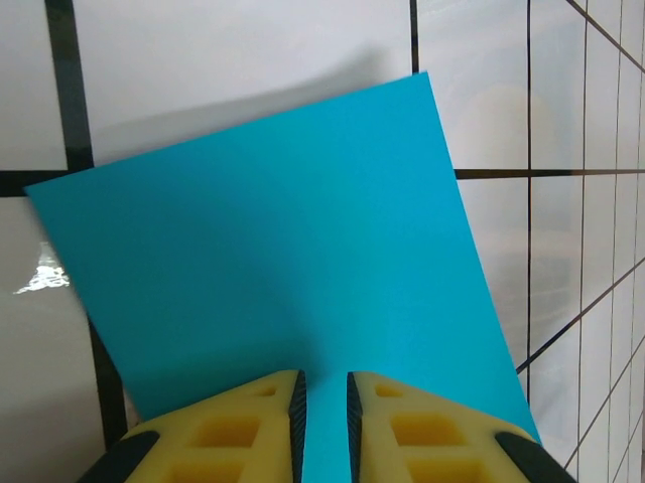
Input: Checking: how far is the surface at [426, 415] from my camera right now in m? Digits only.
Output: 0.071
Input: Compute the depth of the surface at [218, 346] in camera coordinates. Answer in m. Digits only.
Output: 0.083
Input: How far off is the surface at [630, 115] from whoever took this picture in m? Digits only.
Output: 0.366
